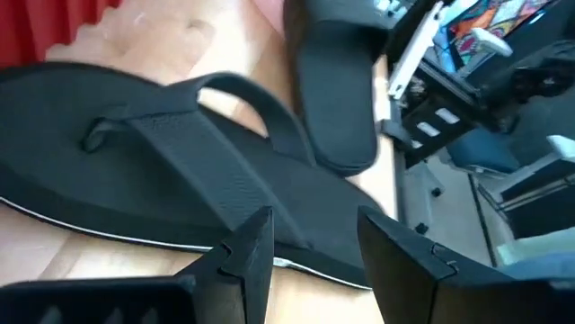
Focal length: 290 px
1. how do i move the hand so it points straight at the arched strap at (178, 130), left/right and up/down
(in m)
Left by 0.069 m, up by 0.020 m
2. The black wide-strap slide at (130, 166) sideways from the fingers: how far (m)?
Left by 0.100 m
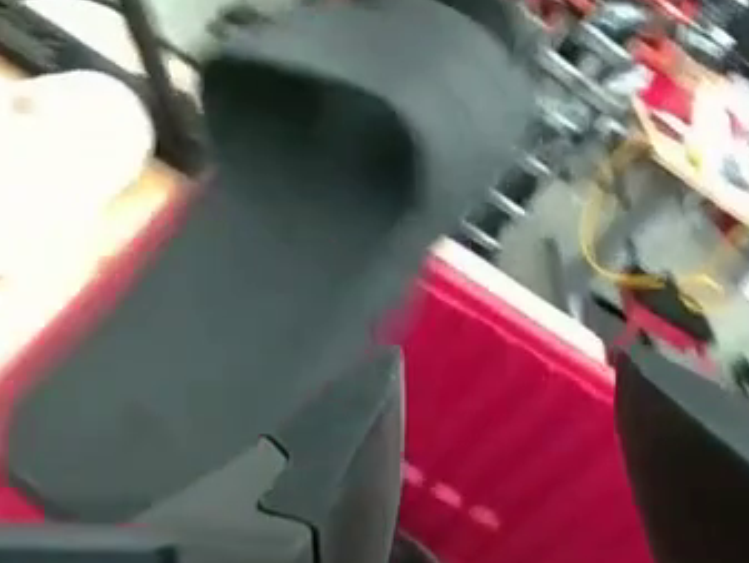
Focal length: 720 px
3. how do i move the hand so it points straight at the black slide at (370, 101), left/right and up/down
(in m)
Left by 0.032 m, up by 0.020 m
